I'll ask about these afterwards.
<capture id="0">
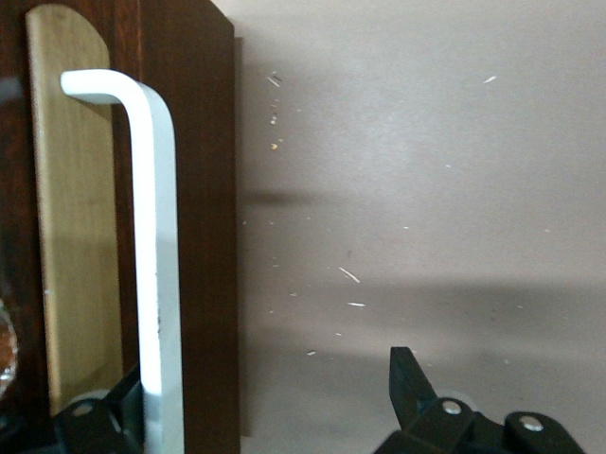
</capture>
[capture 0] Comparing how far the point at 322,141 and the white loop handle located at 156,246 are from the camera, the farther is the point at 322,141.
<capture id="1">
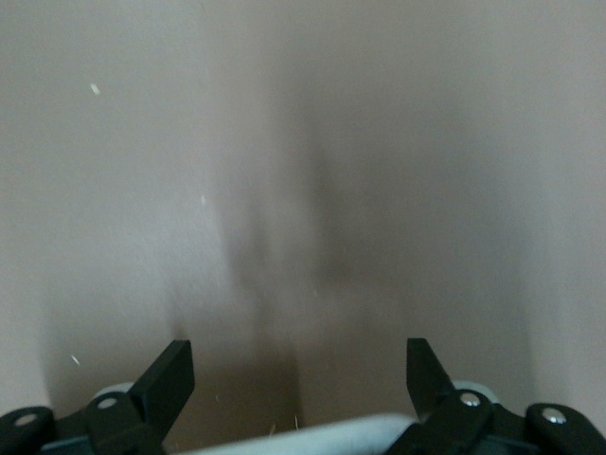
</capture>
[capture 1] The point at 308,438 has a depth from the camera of 6 inches.
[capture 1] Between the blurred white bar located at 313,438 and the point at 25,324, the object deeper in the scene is the point at 25,324.
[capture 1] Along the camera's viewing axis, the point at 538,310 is 11 inches out.
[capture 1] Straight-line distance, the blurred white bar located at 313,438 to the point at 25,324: 9 inches.
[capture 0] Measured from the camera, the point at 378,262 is 10 inches away.
